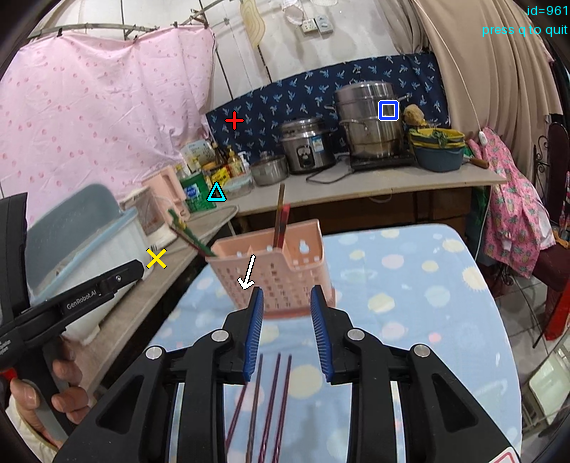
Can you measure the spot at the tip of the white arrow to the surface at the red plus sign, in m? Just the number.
1.215
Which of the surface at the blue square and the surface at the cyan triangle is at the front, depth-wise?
surface at the blue square
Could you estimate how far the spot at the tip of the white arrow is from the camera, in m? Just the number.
0.359
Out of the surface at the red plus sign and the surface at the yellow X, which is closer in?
surface at the yellow X
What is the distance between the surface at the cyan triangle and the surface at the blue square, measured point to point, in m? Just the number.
0.940
